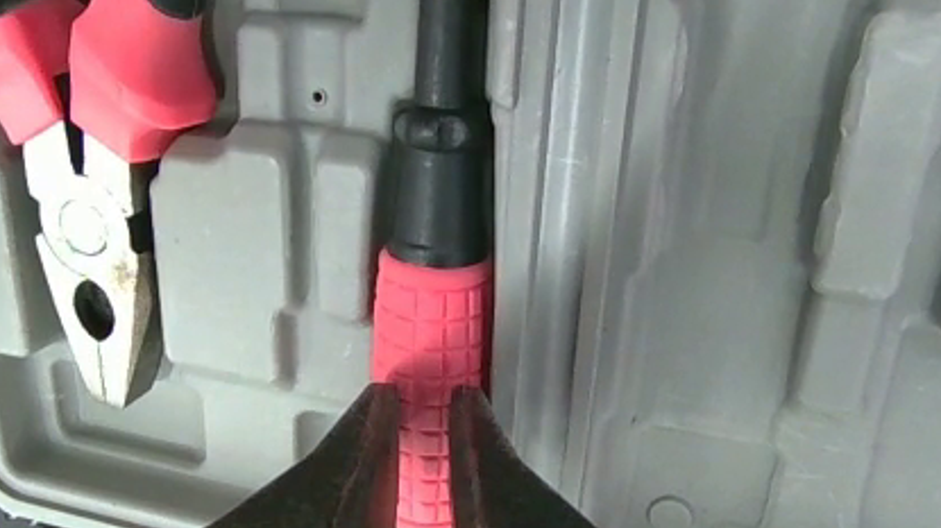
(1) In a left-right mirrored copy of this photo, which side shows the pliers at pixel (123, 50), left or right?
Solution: Right.
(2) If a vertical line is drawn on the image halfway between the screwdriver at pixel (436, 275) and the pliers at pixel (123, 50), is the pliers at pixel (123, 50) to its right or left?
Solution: Left.
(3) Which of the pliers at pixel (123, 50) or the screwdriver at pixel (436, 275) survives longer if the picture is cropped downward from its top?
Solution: The screwdriver.
